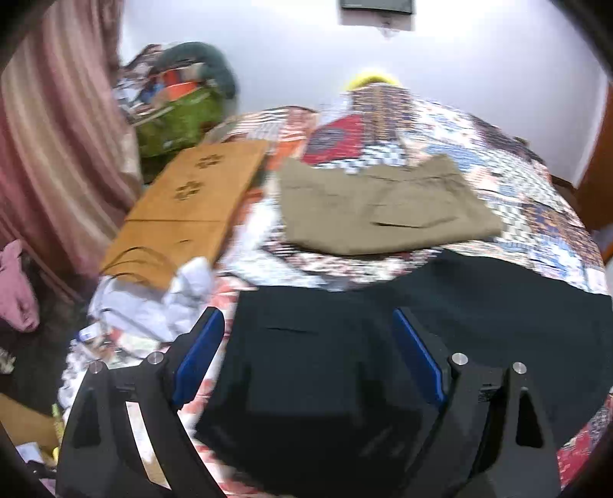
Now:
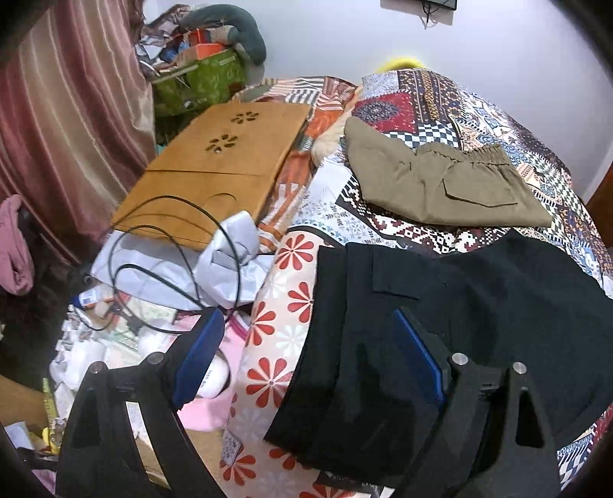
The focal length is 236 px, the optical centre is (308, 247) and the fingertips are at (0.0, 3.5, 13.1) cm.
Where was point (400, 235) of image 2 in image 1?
[322, 270]
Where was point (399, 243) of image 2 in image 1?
[318, 279]
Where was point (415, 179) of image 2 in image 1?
[344, 209]
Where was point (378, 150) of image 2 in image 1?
[306, 188]
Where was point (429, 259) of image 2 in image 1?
[334, 295]
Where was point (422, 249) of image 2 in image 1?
[343, 281]
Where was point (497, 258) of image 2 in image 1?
[415, 284]
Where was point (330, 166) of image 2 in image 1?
[263, 210]
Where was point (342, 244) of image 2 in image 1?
[258, 286]
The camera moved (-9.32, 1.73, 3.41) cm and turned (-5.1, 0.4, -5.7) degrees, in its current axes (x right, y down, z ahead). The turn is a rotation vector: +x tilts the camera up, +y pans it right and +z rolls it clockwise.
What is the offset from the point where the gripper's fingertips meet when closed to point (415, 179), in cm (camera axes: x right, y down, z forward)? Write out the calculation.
Same point in image 1: (344, 209)
Lens distortion: too large to triangulate
Estimated depth ≈ 28.8 cm
Right of the camera ≈ 14.6 cm
Down from the camera ≈ -9.3 cm
Offset = (right, down, depth) − fingertips = (14.6, -9.3, 28.8) − (0.0, 3.5, 13.1) = (14.6, -12.8, 15.7) cm
Between the fingers? no
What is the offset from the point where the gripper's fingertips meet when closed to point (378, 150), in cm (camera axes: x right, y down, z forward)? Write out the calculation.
Same point in image 1: (306, 188)
Lens distortion: too large to triangulate
Estimated depth ≈ 31.0 cm
Right of the camera ≈ 10.1 cm
Down from the camera ≈ -14.0 cm
Offset = (right, down, depth) − fingertips = (10.1, -14.0, 31.0) − (0.0, 3.5, 13.1) = (10.1, -17.5, 17.9) cm
Between the fingers? no
